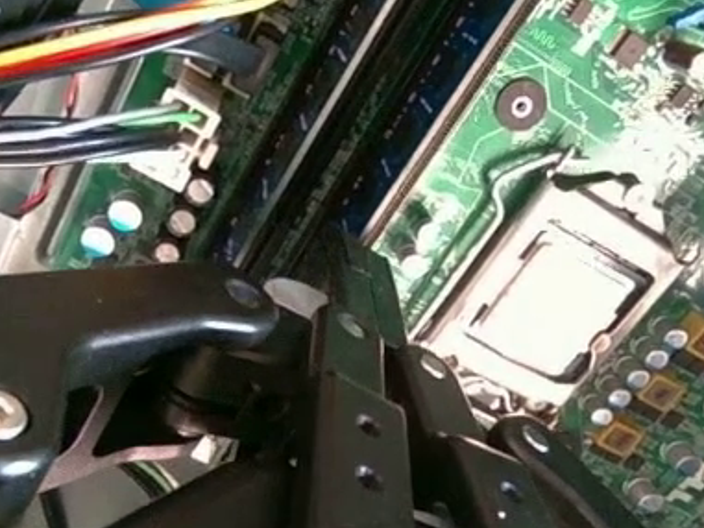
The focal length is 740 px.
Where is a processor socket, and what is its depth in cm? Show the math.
Position in the image: (568, 281)
Edge pixels: (479, 374), (625, 212)
Size in pixels = sqrt((625 - 479)^2 + (374 - 212)^2) = 218 px
True size: about 5.5 cm
Depth = focal length * true size / size in pixels = 740 * 5.5 / 218 = 18.7 cm
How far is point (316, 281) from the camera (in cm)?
14.6
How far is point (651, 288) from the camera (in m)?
0.19
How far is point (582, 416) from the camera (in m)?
0.21
